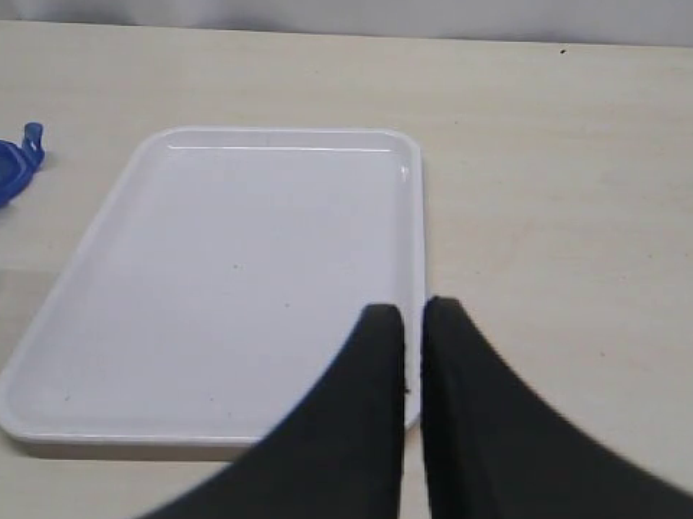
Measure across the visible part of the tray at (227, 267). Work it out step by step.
Real size ≈ 20.0 cm
Edges: (55, 284), (425, 289)
Apparent size = √((425 - 55)² + (289 - 284)²) = 370 px
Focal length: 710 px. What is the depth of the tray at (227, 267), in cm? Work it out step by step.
Distance from the camera = focal length · real size / apparent size = 710 · 20.0 / 370 = 38.4 cm
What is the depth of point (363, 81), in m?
0.63
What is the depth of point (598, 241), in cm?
44.2
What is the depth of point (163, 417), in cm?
33.3
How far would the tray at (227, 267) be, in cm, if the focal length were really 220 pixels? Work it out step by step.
Distance from the camera = focal length · real size / apparent size = 220 · 20.0 / 370 = 11.9 cm
